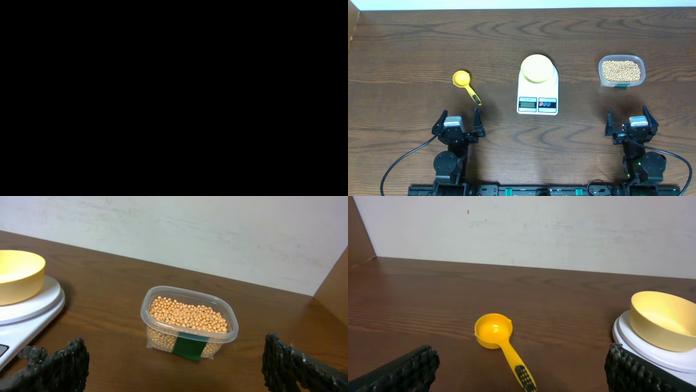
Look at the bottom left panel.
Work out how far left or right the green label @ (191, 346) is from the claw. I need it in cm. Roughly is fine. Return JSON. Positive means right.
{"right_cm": 3}
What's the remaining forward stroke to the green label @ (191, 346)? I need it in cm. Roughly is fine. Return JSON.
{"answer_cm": 14}
